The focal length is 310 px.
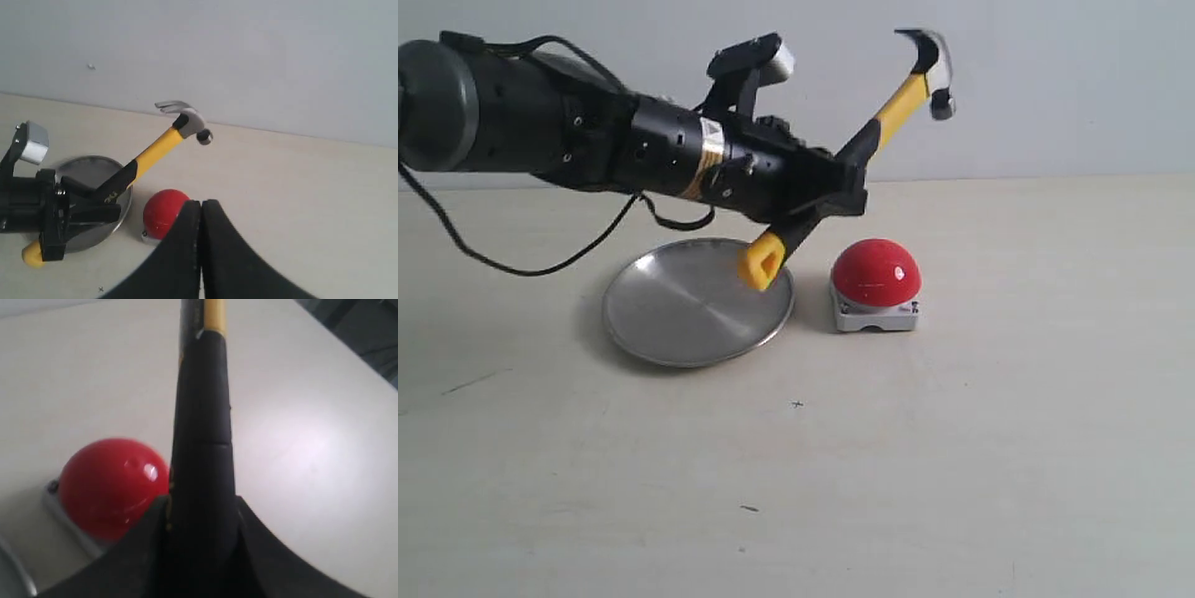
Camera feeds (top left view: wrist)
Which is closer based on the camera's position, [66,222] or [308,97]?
[66,222]

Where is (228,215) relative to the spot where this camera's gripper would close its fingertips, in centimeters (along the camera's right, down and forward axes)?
(5.7, 11.4, 46.0)

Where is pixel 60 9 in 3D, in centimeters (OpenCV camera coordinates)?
(-25.4, -23.4, 57.0)

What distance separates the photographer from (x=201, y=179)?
0.636 metres

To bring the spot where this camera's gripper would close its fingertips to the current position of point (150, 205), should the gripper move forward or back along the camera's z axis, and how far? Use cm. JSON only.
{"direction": "forward", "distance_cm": 41.1}

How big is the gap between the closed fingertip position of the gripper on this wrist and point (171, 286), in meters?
0.056

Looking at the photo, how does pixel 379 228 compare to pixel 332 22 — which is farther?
pixel 379 228

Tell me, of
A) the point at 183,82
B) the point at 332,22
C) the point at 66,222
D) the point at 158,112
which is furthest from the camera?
the point at 158,112

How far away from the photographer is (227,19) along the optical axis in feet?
1.630

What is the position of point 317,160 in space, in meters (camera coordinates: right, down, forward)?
(0.249, 0.048, 0.644)

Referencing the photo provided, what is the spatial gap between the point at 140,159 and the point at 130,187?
229 mm

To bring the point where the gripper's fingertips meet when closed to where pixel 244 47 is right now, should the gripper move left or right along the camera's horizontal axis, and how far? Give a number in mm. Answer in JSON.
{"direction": "right", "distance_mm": 79}

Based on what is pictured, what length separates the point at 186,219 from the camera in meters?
0.099

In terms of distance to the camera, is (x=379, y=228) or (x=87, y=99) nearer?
(x=379, y=228)

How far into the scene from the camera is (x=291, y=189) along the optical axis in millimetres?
605

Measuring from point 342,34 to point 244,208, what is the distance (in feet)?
1.118

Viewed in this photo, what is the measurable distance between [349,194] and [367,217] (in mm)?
50

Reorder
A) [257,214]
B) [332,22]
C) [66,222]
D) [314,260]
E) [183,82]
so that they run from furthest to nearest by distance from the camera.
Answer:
1. [183,82]
2. [257,214]
3. [314,260]
4. [332,22]
5. [66,222]

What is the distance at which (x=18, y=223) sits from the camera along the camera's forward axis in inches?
13.87

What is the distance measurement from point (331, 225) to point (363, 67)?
0.914ft

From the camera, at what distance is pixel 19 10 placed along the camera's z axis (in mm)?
596

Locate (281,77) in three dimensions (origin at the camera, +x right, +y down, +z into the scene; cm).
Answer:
(15.3, -11.1, 56.6)

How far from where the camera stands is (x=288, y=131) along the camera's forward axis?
2.254 feet

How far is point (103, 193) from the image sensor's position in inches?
15.69

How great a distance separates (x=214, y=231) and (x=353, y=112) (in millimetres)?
589

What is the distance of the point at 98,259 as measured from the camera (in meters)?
0.545

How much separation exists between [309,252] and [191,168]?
0.276 m
